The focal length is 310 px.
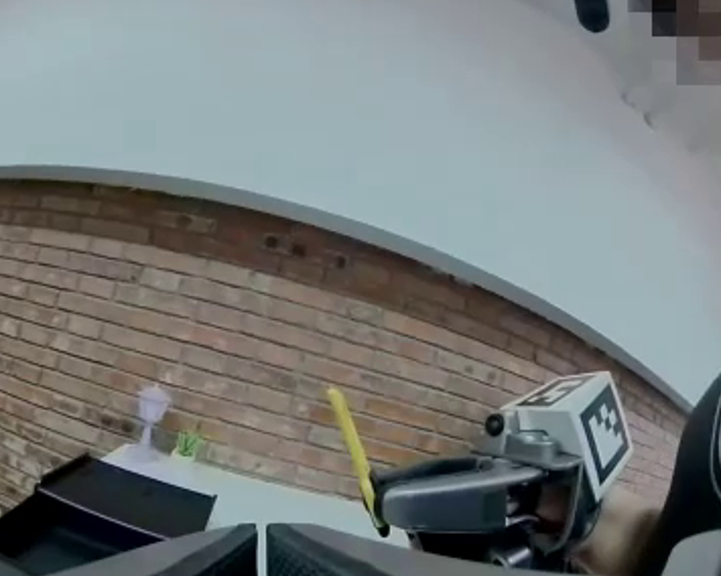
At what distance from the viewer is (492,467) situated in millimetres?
191

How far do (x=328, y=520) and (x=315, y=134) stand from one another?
0.909 m

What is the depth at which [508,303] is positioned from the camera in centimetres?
99.8

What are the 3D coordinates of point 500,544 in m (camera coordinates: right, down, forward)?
(0.113, 0.166, 0.171)

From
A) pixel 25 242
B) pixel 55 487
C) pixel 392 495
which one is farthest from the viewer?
pixel 25 242

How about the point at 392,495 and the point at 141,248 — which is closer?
the point at 392,495

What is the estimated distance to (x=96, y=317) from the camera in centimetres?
61.4

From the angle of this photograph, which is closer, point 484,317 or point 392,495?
point 392,495

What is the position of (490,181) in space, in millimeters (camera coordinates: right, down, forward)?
(357, -294, 883)

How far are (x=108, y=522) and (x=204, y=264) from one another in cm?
64.5

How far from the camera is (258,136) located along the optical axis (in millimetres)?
713

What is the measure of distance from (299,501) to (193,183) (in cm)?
81.2

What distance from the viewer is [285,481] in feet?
2.199

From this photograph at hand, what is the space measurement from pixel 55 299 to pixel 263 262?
1.981 ft

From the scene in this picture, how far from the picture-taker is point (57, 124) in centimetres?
57.3

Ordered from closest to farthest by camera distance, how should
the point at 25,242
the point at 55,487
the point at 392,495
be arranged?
the point at 392,495 → the point at 55,487 → the point at 25,242

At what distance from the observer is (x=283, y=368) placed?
0.739 m

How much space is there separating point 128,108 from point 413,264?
2.847 feet

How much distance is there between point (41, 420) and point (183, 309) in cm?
54.7

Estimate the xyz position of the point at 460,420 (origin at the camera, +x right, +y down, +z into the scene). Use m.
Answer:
(0.307, 0.366, 0.864)

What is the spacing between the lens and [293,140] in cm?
73.5

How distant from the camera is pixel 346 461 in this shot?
73.4cm

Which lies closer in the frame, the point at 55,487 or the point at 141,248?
the point at 55,487
